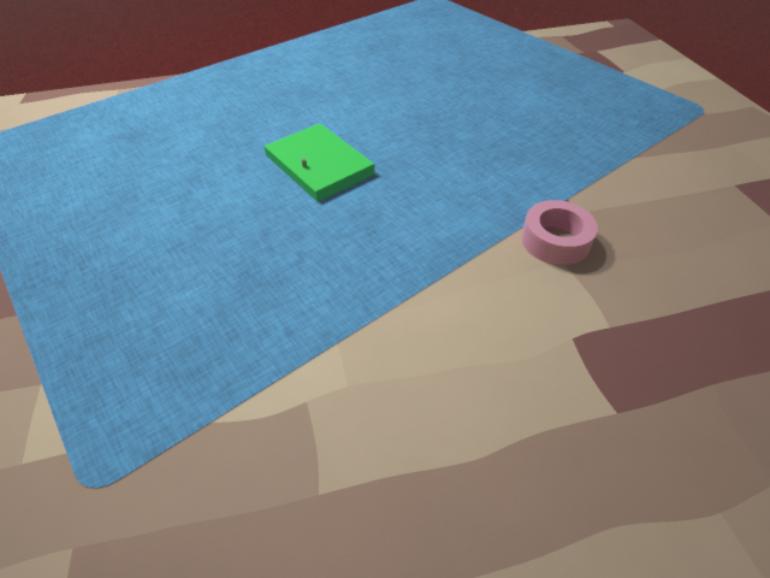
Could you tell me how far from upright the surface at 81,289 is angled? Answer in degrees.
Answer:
90
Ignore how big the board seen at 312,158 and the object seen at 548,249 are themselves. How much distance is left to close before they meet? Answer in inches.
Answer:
5
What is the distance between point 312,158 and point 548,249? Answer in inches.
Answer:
9
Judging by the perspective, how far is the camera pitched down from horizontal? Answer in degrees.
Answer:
49
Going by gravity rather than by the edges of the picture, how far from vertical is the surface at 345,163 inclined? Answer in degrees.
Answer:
90
